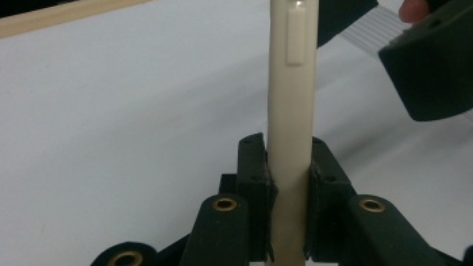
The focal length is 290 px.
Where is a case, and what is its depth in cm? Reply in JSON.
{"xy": [292, 100], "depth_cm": 7.8}
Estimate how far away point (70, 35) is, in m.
0.311
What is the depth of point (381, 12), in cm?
35.0
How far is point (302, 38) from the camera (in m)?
0.074
